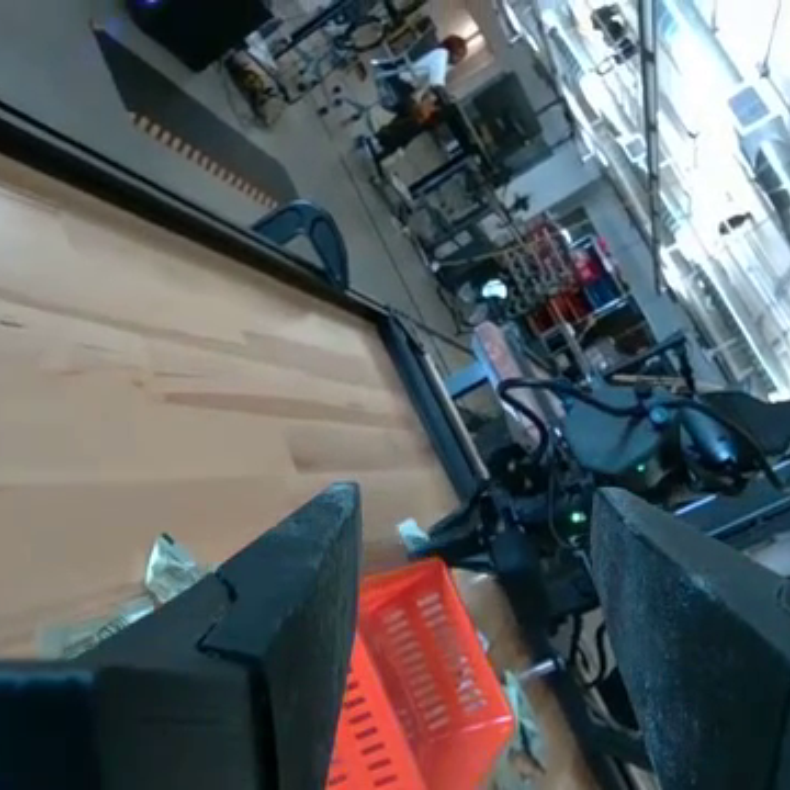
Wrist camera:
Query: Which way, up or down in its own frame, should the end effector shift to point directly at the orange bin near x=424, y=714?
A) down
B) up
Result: A
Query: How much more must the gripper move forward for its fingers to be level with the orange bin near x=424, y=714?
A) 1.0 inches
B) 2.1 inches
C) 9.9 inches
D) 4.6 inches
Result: C
